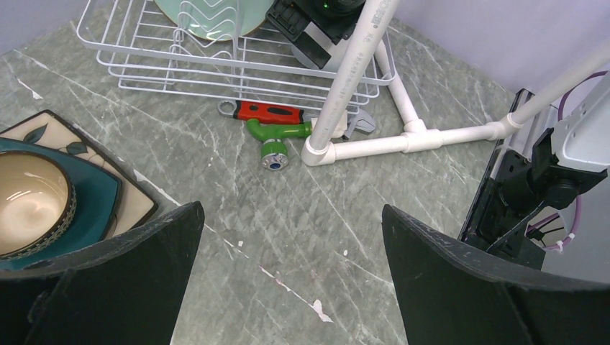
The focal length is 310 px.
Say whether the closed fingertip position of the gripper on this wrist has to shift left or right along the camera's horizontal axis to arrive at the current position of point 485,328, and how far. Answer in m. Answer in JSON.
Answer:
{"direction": "right", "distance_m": 0.045}

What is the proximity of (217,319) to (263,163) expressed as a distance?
208 mm

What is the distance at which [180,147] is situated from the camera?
0.444m

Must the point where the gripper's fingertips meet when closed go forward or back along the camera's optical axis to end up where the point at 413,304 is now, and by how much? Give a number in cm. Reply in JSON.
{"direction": "back", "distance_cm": 4.2}

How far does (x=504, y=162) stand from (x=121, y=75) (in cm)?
64.4

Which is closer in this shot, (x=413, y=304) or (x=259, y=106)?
(x=413, y=304)

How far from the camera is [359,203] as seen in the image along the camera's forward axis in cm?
46.4

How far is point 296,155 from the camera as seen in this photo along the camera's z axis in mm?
478

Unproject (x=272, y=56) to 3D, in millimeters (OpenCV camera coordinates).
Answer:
(-56, -212, 556)

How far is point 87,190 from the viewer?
1.191 feet

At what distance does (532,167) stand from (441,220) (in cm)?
14.8

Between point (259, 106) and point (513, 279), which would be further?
point (259, 106)

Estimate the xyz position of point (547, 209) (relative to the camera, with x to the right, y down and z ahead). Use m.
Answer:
(0.420, 0.060, 0.529)

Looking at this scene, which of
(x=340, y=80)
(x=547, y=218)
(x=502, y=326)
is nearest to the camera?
(x=502, y=326)

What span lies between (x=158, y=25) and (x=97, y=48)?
200 mm

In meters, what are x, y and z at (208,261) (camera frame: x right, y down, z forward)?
(-0.120, 0.108, 0.386)

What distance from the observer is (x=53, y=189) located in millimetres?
337

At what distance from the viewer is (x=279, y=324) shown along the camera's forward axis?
0.372m

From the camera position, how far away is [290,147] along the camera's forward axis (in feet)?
1.575

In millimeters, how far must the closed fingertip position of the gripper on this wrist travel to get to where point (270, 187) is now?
299

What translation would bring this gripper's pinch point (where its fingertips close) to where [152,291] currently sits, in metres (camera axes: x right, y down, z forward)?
(-0.044, 0.021, -0.048)

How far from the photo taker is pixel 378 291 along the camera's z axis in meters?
0.413

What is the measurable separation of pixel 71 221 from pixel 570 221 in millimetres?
745

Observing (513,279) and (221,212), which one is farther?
(221,212)

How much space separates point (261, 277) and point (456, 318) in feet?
1.117

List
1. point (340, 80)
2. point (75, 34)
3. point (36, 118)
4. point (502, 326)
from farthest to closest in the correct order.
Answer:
point (75, 34) → point (36, 118) → point (340, 80) → point (502, 326)

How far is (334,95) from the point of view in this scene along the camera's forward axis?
34.0 centimetres
